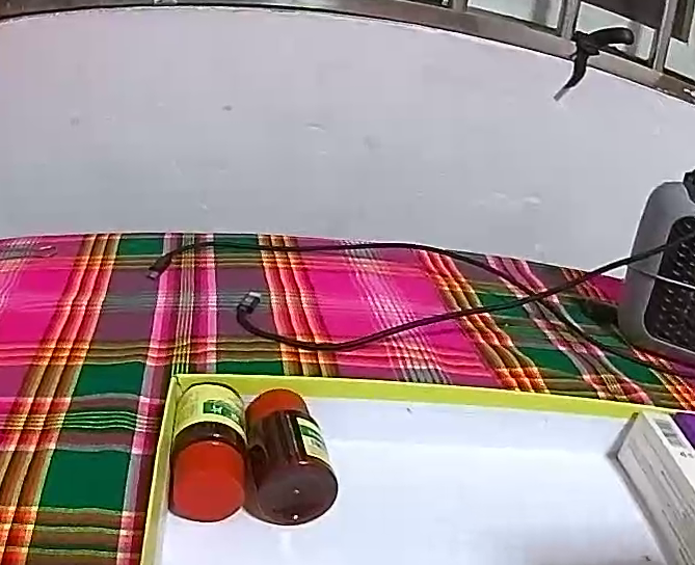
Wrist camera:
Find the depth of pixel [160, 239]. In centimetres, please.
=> Around 51.3 cm.
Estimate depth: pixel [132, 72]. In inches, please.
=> Around 24.2 in.
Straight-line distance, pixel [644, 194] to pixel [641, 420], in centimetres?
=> Around 58.1 cm.
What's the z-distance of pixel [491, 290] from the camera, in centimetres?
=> Around 50.3 cm.
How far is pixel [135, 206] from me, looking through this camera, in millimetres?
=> Around 668 mm.
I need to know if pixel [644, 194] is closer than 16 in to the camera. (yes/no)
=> No.
